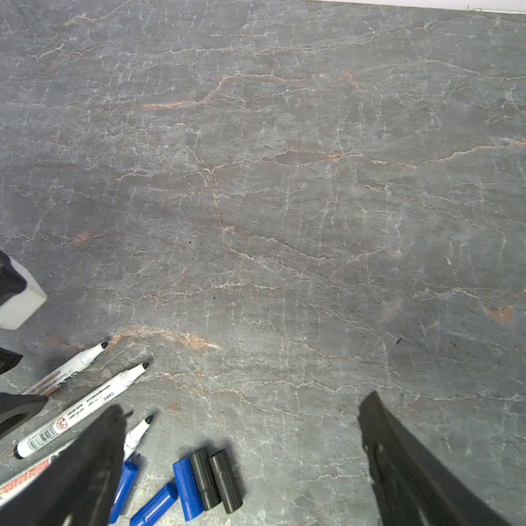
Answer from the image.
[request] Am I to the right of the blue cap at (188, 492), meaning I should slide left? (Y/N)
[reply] Y
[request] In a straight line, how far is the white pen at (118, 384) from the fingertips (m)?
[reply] ~0.187m
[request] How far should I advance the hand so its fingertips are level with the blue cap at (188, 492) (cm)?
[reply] ~5.4cm
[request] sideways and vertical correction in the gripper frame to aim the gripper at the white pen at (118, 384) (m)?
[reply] 0.102m left; 0.112m down
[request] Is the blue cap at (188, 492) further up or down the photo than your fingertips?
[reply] down
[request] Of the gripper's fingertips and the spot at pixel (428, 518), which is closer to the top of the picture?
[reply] the gripper's fingertips
